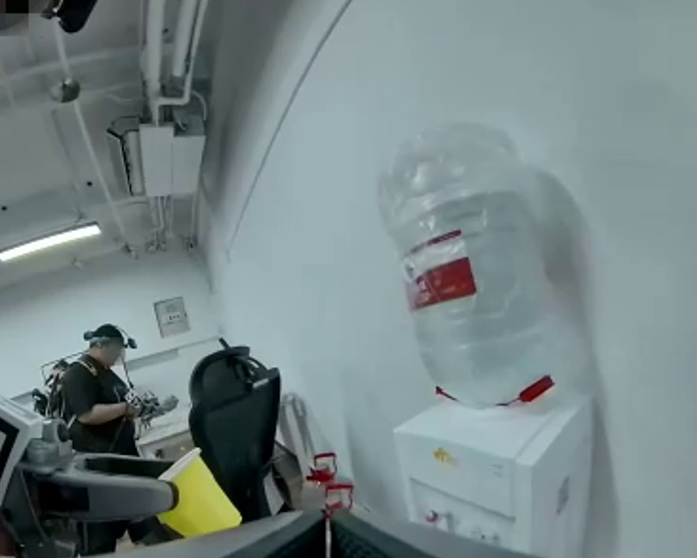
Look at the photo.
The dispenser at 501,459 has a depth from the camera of 308 millimeters.
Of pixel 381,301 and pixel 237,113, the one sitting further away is pixel 237,113.
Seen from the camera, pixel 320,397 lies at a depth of 1424 millimeters.
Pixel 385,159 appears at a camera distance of 861 millimeters.
